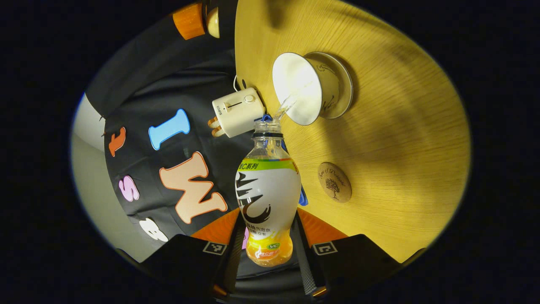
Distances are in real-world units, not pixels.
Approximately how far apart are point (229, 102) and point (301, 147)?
265mm

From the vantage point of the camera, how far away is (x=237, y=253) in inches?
2.92

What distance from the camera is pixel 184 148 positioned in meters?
0.596

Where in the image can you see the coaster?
(334, 182)

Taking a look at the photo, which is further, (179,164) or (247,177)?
(179,164)

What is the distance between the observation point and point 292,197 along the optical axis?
0.333ft

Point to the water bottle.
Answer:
(267,198)

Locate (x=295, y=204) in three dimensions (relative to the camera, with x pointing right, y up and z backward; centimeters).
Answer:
(2.3, -4.9, -10.7)

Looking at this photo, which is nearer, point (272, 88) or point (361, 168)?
point (361, 168)

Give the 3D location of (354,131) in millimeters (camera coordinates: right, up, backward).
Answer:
(105, 32, -138)

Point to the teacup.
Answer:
(310,93)

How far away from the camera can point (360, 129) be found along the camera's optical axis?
0.128m

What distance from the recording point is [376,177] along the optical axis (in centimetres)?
12.7

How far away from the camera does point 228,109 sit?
376 millimetres

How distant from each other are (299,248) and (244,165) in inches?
3.39

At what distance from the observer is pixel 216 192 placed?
0.578 metres

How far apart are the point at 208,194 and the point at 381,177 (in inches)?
25.47

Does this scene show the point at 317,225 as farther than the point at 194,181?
No

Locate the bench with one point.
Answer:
(392, 139)

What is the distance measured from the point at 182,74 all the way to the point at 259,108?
0.655 m

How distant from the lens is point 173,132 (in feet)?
1.978
